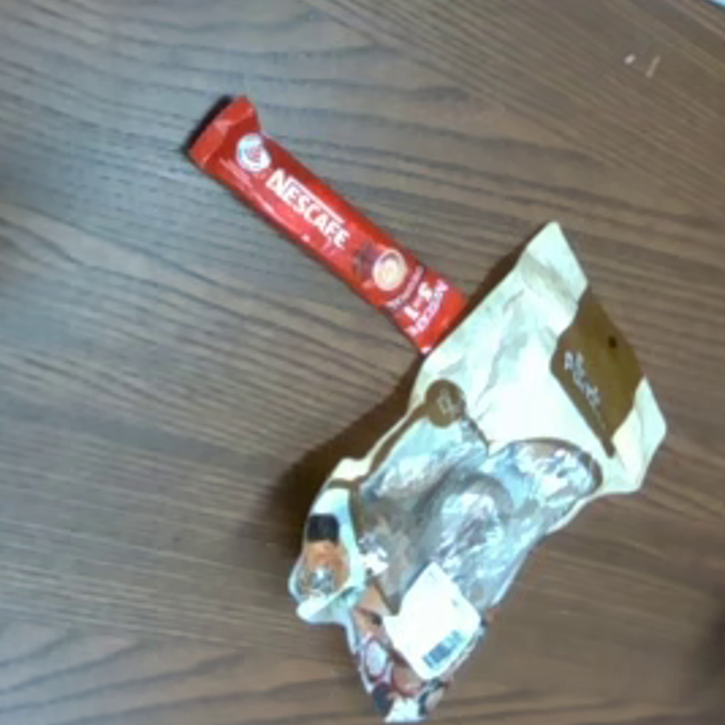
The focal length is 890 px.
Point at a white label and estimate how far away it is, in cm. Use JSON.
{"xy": [435, 625], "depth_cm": 41.7}
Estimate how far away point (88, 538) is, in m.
0.368
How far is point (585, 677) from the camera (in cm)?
50.9
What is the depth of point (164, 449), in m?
0.378
